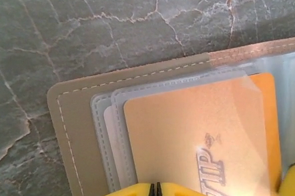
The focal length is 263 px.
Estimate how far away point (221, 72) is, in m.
0.097
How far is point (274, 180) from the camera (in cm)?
10.5
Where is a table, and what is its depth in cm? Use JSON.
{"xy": [74, 3], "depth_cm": 8.3}
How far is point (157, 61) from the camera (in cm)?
9.7
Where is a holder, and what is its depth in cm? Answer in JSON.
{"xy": [68, 130], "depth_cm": 8.8}
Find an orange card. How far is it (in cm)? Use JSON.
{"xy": [198, 137], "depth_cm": 9.5}
